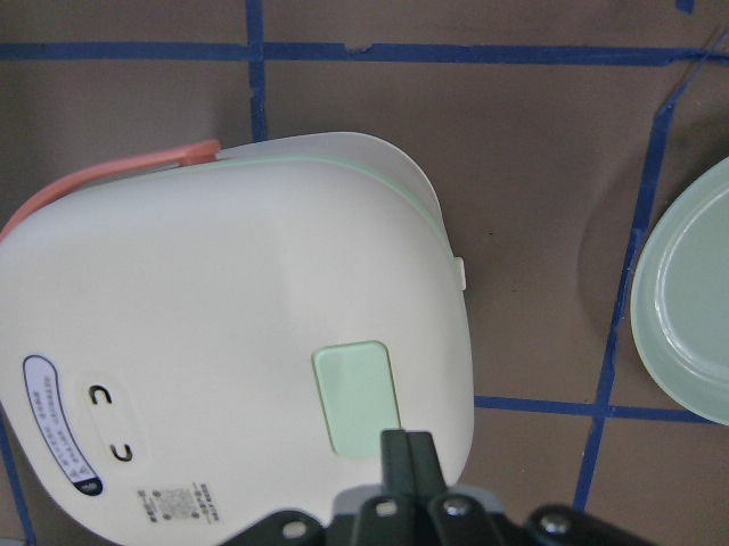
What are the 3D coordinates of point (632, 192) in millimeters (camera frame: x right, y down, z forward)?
(162, -48, 325)

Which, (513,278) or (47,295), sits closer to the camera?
(47,295)

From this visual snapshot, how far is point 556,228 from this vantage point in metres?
0.34

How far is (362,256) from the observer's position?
0.17 meters

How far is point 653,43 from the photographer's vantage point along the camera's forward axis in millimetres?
296

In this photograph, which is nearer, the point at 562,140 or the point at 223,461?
the point at 223,461

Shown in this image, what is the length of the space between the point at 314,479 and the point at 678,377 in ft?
0.89

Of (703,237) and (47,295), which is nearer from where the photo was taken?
(47,295)

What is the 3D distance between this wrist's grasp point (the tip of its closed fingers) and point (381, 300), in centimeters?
5.2

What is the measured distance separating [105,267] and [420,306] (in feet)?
0.34

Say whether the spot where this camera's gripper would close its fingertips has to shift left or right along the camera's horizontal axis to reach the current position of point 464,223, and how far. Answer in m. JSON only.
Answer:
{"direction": "right", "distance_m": 0.050}

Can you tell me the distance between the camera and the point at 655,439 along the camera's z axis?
38.5 cm

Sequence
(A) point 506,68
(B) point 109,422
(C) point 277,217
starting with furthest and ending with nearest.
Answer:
1. (A) point 506,68
2. (B) point 109,422
3. (C) point 277,217

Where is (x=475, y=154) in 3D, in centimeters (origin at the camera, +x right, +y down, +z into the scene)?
(6.5, -7.2, 32.6)

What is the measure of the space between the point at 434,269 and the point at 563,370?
0.781 feet

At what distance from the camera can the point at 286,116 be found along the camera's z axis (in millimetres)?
330

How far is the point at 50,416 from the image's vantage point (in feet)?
0.63

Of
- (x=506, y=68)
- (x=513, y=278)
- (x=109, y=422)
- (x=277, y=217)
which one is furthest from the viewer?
(x=513, y=278)

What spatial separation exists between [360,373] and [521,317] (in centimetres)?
21.4

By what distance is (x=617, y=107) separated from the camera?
0.31m

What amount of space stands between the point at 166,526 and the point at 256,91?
0.799 ft

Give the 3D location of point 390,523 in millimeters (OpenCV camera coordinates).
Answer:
(4, 52, 108)

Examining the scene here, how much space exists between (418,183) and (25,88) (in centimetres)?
27.4

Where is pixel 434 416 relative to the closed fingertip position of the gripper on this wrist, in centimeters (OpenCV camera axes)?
(1.1, -0.8, 2.6)

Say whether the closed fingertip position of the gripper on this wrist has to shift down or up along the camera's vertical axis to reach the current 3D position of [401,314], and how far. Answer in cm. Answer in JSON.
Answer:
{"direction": "up", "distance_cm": 4.5}

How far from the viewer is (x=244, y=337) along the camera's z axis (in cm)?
17.4

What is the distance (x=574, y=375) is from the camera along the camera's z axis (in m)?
0.37
